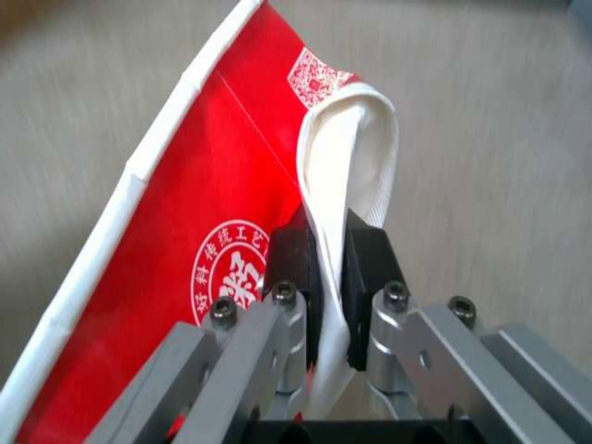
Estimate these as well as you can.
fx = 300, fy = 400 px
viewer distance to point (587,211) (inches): 14.4
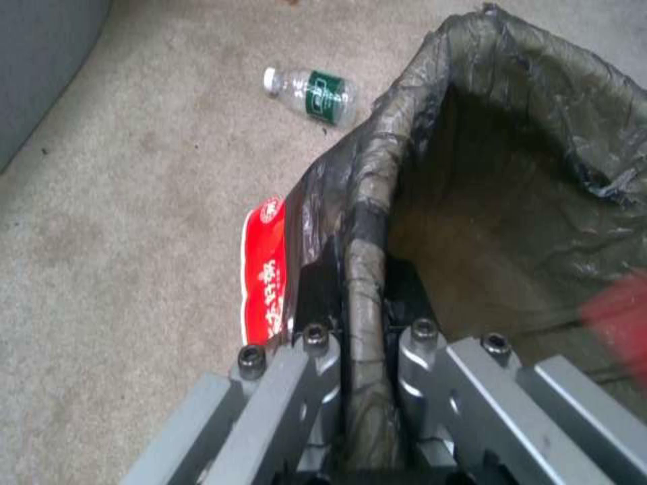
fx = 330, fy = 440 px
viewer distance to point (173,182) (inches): 20.8
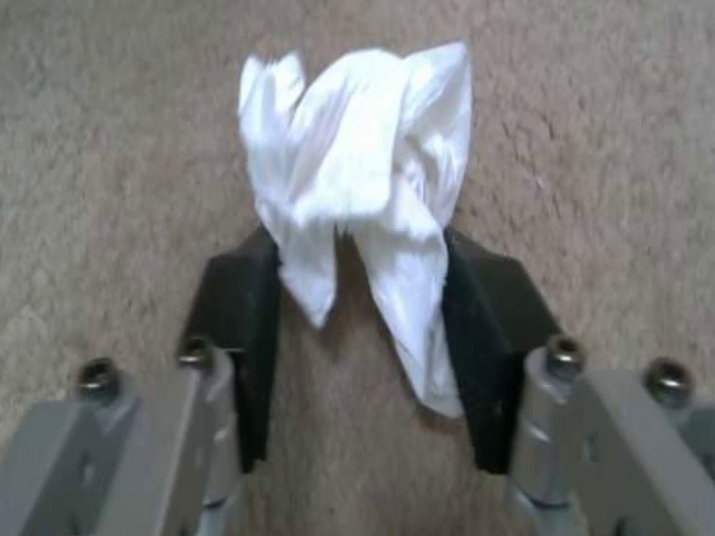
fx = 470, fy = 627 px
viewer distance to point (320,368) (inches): 4.8
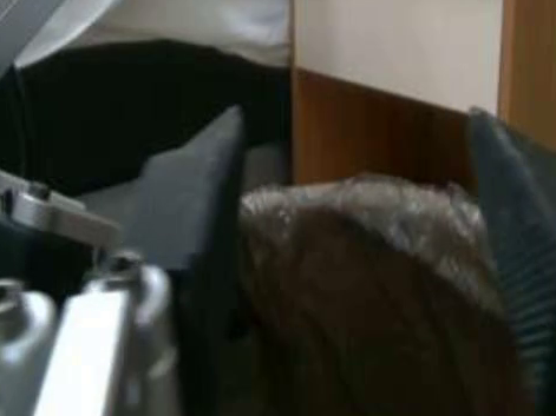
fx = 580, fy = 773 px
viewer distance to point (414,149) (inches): 36.5
